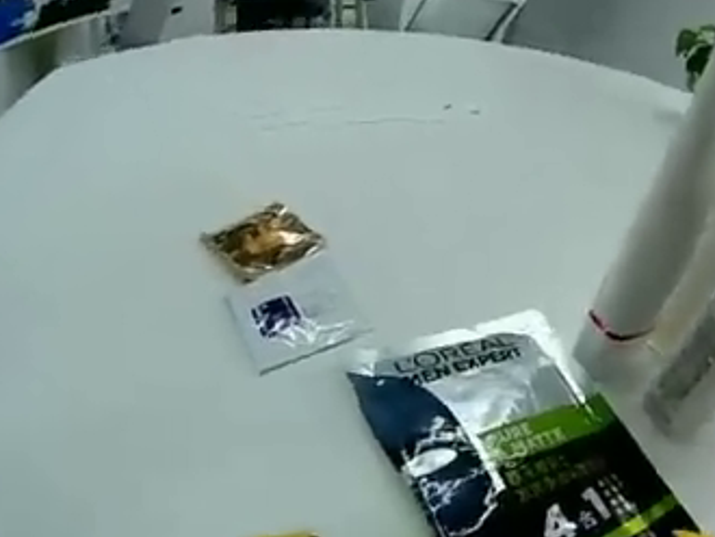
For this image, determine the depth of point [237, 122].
About 464 millimetres
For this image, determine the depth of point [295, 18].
About 2920 millimetres
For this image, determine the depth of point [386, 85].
About 592 millimetres
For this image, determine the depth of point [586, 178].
About 421 millimetres
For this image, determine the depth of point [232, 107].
About 504 millimetres
